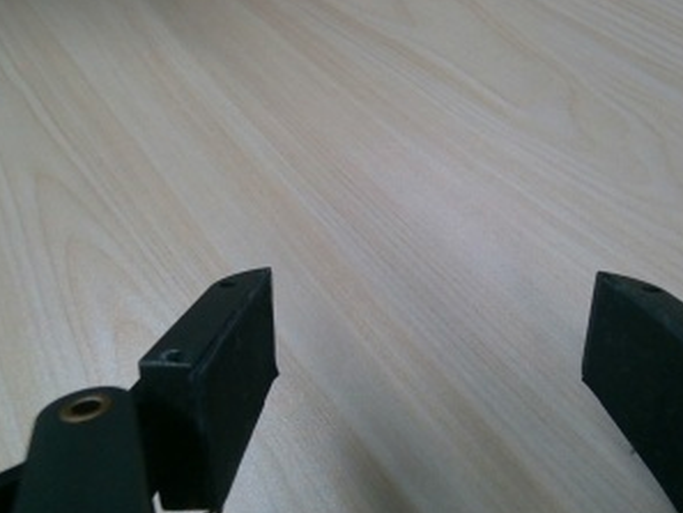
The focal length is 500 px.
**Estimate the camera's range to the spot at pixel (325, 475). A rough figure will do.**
13 centimetres

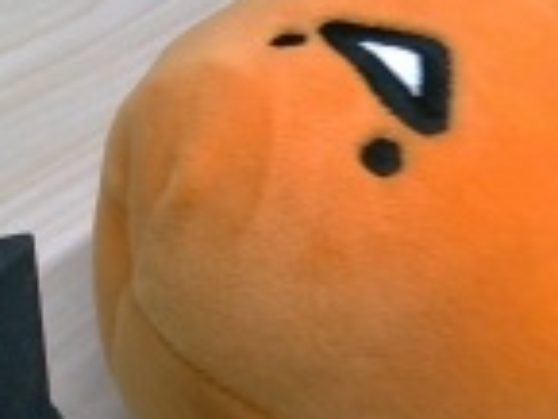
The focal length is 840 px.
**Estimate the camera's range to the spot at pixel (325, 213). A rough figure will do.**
11 centimetres

